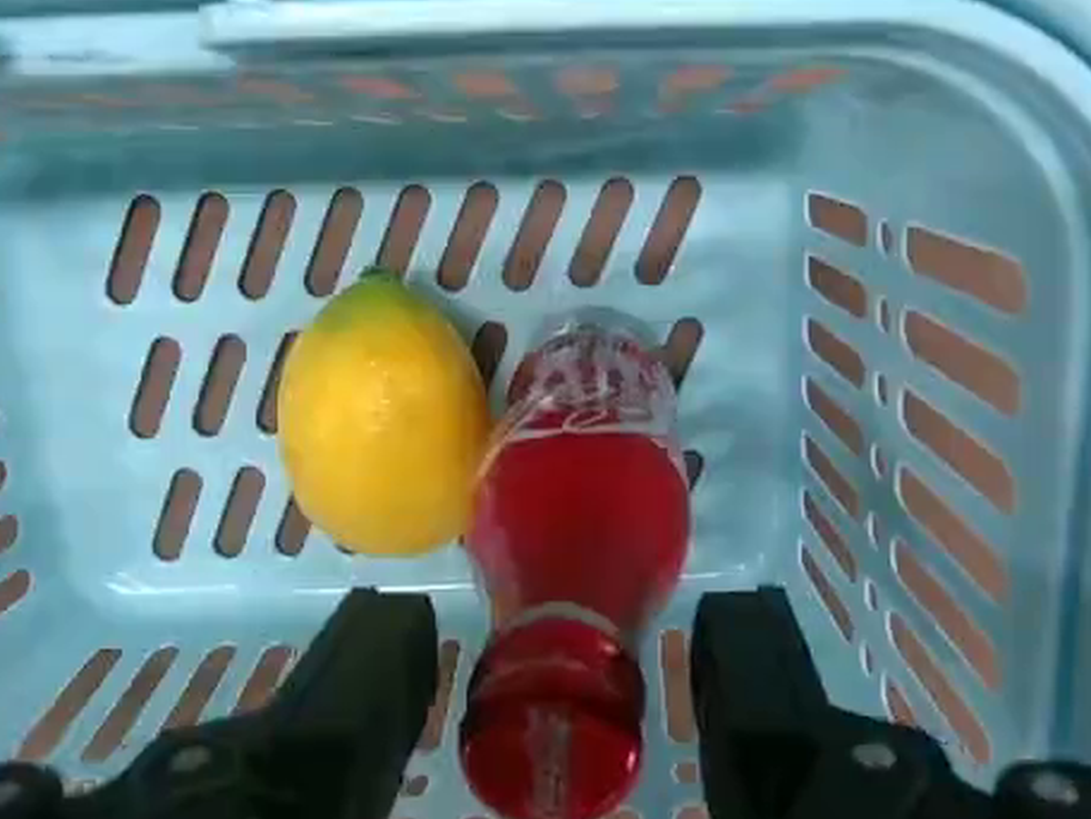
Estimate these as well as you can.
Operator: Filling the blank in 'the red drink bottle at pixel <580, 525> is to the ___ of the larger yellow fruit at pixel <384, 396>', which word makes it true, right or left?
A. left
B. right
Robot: B.
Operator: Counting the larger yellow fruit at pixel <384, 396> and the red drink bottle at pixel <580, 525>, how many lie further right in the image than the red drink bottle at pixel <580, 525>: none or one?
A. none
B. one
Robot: A.
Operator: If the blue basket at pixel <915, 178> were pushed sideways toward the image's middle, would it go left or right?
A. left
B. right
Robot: A.
